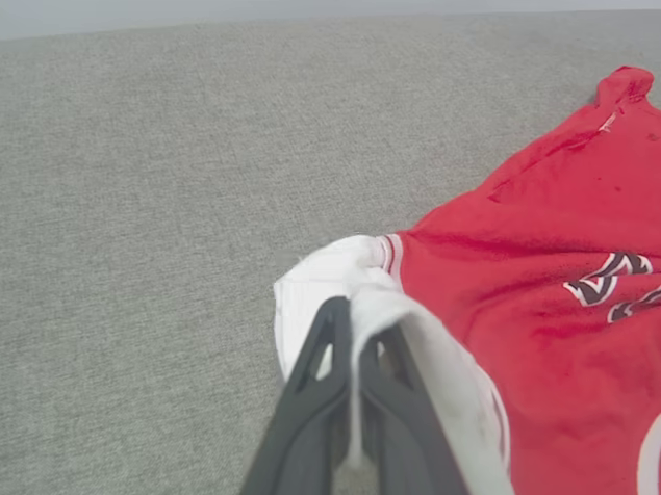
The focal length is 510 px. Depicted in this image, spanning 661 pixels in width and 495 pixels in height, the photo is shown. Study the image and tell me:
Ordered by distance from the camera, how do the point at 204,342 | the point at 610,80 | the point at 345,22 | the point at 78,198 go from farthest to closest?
the point at 345,22 > the point at 610,80 > the point at 78,198 > the point at 204,342

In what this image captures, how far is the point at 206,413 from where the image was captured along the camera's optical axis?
0.654 ft

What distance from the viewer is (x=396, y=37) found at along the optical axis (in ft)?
1.385

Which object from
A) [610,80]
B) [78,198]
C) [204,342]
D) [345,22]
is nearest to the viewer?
[204,342]

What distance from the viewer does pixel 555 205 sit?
283mm

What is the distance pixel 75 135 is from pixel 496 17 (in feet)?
1.247

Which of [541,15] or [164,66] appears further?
[541,15]

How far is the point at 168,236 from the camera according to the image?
9.97 inches

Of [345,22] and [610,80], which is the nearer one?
[610,80]

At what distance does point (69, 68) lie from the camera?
35.4 centimetres

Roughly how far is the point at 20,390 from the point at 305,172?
0.168m

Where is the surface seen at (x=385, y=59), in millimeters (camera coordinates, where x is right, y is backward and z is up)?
(42, -390, 142)

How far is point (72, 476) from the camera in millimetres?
181

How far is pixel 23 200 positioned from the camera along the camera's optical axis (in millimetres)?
263

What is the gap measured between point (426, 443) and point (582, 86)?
398 millimetres

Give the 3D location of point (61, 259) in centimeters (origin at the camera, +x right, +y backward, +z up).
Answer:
(-12.1, -24.0, -0.5)

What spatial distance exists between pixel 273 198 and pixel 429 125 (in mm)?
122

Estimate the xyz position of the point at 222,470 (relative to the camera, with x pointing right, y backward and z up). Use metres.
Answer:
(-0.039, -0.187, -0.082)

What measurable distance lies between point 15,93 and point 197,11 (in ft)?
1.047

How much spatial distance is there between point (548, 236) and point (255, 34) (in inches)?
11.07

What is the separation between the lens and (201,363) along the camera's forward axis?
0.212 m

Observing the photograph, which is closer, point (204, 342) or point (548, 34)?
point (204, 342)

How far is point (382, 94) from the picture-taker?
35.2cm
